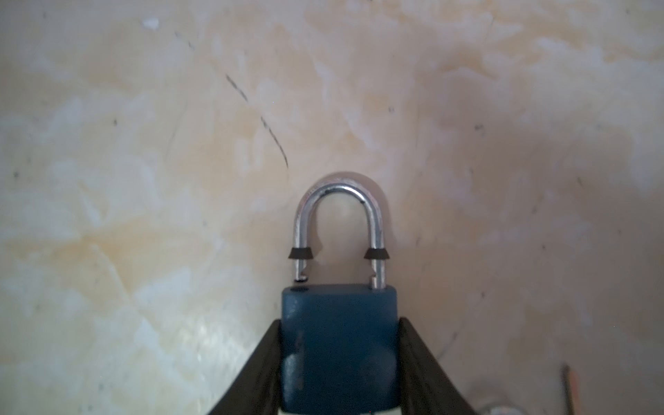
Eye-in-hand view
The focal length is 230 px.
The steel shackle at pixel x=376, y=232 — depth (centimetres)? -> roughly 9.5 centimetres
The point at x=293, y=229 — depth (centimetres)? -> roughly 10.1 centimetres
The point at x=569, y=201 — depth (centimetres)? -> roughly 10.7 centimetres
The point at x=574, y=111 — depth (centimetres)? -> roughly 10.9 centimetres
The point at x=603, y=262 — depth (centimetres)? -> roughly 10.6 centimetres
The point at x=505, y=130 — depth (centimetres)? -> roughly 10.7 centimetres
